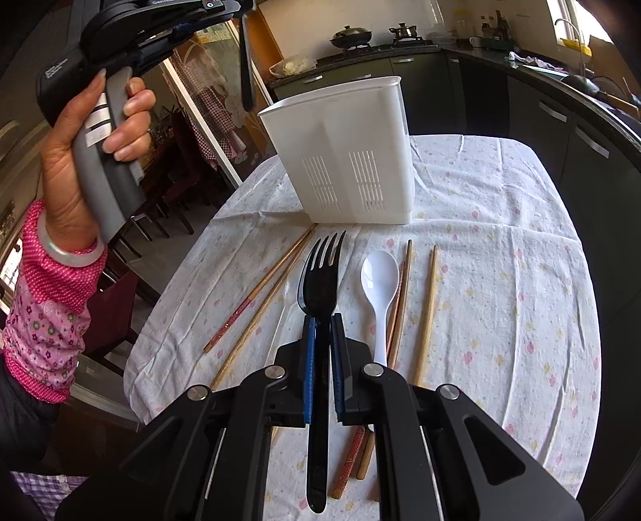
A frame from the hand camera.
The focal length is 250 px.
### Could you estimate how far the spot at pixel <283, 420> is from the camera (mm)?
~64 mm

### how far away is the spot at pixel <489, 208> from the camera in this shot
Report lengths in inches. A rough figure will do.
~10 in

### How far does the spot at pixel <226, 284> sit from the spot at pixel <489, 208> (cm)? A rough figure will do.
~35 cm

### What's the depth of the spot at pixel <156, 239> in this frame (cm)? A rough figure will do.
~239 cm

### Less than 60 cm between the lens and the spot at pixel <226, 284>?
yes

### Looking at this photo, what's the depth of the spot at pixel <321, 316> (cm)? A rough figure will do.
~12 cm

